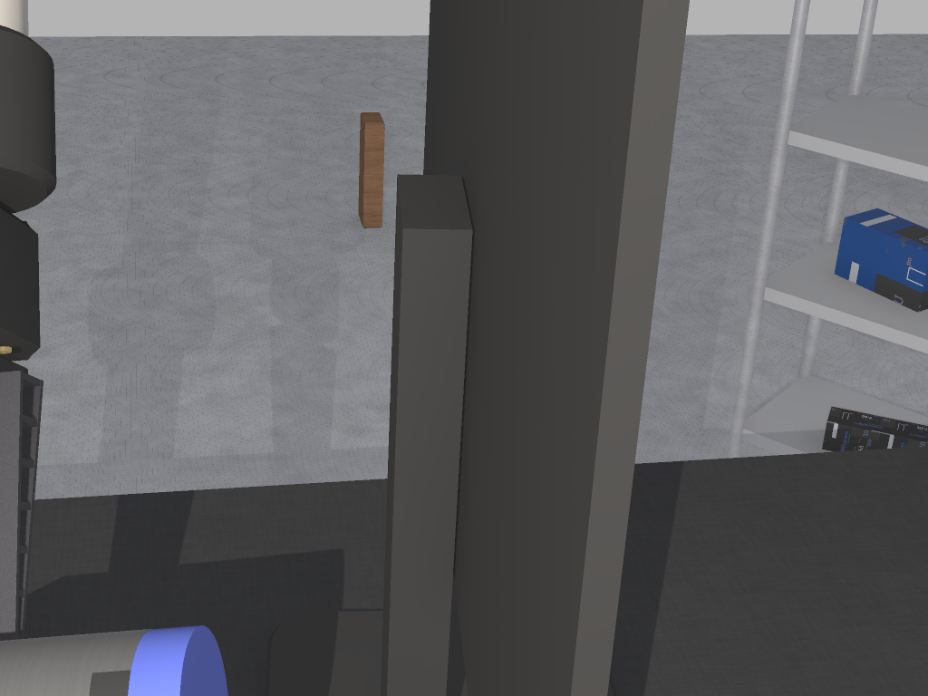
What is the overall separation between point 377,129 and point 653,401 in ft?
3.194

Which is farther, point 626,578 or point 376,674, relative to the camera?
point 626,578

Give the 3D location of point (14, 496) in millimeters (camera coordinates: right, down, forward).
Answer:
(-146, 48, 491)

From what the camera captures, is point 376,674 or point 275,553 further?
point 275,553

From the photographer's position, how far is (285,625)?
76.7cm

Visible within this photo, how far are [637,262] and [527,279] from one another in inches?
4.85

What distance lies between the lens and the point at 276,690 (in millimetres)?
722

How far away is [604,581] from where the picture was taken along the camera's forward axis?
31.3 centimetres

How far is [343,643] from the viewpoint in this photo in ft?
2.481

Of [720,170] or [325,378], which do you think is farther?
[720,170]

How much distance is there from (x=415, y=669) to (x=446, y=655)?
0.047 ft

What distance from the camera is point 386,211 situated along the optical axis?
11.655 feet

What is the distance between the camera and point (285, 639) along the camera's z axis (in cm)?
75.7

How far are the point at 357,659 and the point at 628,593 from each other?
16.3 cm

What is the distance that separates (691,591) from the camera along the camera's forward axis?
828mm

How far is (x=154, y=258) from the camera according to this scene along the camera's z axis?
3246 millimetres

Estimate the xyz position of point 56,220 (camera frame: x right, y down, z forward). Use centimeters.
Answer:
(-91.8, -28.7, 340.5)

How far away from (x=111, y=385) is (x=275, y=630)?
2048mm

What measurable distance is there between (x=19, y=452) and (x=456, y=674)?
1.017 ft

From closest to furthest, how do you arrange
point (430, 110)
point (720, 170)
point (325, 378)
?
point (430, 110) < point (325, 378) < point (720, 170)

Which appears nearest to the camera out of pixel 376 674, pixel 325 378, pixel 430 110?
pixel 376 674

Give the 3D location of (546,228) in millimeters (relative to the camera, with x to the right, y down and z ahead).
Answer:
(20, -29, 368)

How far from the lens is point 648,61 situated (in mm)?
263
